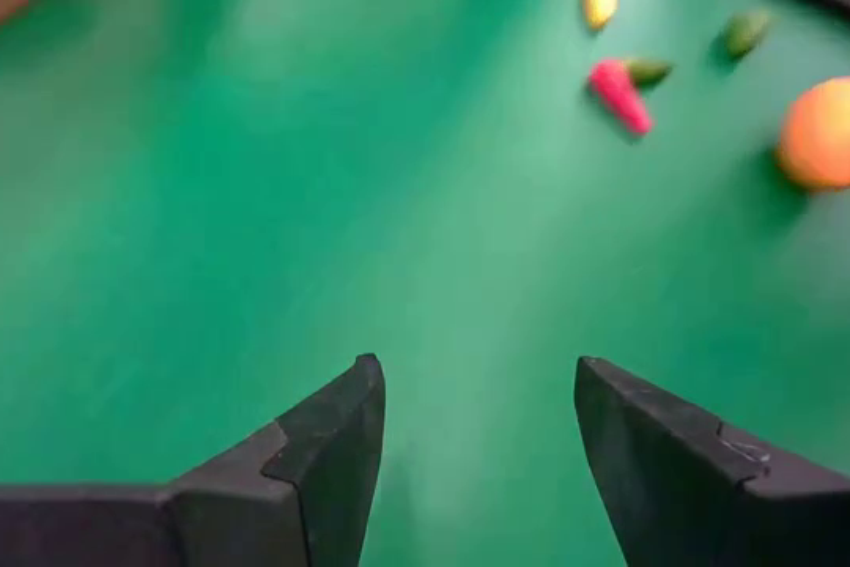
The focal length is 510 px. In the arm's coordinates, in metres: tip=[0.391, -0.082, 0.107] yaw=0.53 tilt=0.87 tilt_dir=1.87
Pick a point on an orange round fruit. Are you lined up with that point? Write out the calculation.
Orange round fruit: pixel (838, 142)
Spot straight below the gripper: (391, 462)
Gap right in the picture ≈ 0.248 m
Gap up in the picture ≈ 0.179 m
Picture right, in the arm's axes = (cos(yaw), sin(yaw)) = (cos(0.53), sin(0.53)) = (0.863, 0.506)
Picture up, in the arm's axes = (-sin(yaw), cos(yaw)) = (-0.506, 0.863)
Move = gap right × picture right + gap up × picture up = 0.248 × (0.863, 0.506) + 0.179 × (-0.506, 0.863) = (0.123, 0.280) m
Target = tip + move = (0.391, -0.082) + (0.123, 0.280) = (0.514, 0.198) m
Length of the move = √(0.123² + 0.280²) = 0.306 m
Lined up (within 0.02 m)? 0.306 ≥ 0.02, so no
